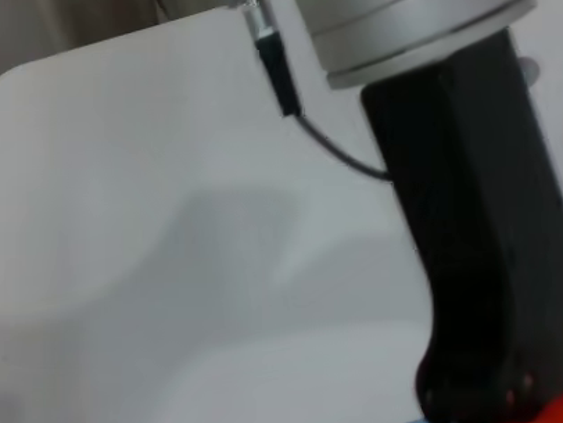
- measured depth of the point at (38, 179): 22 in.
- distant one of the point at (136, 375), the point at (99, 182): The point at (99, 182).
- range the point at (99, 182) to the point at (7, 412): 7 in.
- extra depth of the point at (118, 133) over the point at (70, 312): 5 in.
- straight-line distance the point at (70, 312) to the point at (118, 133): 6 in.
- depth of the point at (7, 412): 16 in.
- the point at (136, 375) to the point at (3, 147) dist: 10 in.
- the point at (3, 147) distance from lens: 23 in.
